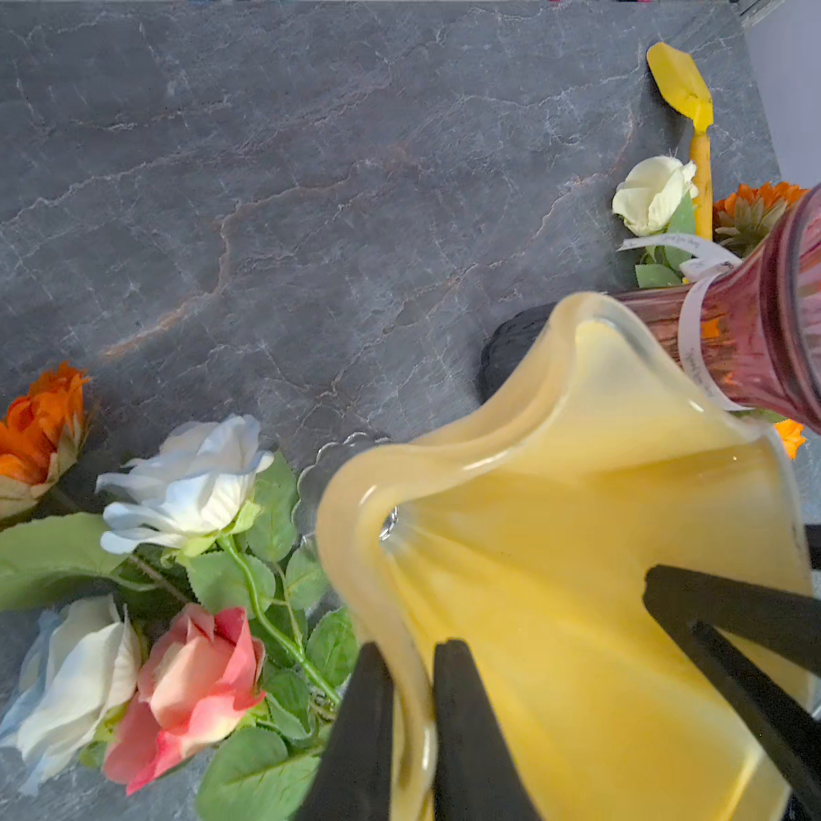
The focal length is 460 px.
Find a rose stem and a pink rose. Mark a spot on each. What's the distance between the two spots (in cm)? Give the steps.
Rose stem: at (226, 540), depth ≈ 25.1 cm
Pink rose: at (198, 694), depth ≈ 22.0 cm
Difference across the image ≈ 6.0 cm
Depth difference = 25.1 − 22.0 = 3.1 cm
Distance = √(difference across the image² + depth difference²) = √(6.0² + 3.1²) = 6.8 cm
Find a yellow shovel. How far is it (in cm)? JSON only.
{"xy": [681, 87], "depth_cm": 43.8}
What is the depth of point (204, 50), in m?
0.299
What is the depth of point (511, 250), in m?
0.377
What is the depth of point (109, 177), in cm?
27.3
